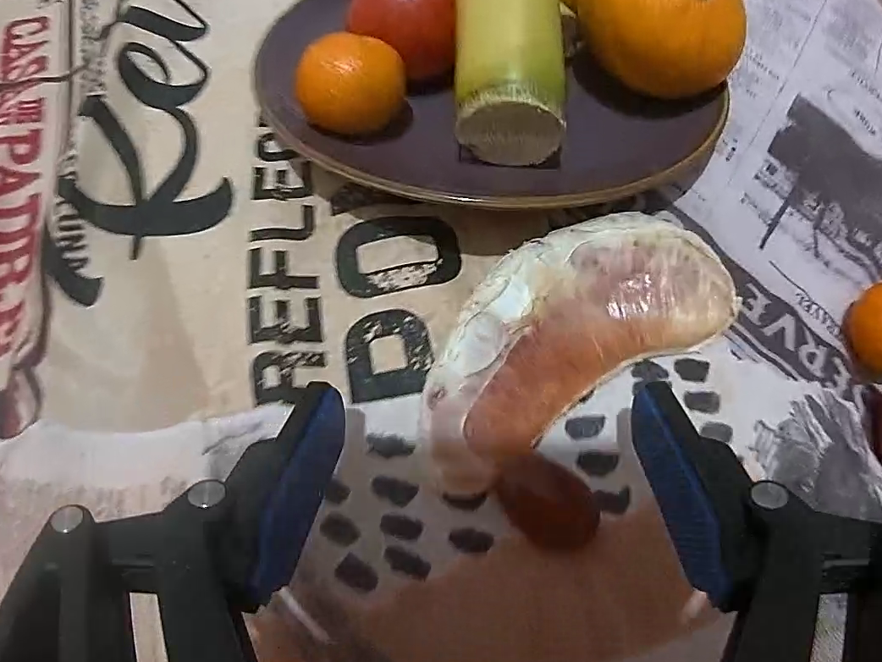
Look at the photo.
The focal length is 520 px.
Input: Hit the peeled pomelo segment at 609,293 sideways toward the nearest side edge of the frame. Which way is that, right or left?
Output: right
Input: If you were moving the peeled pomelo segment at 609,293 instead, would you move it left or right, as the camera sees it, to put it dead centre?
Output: left
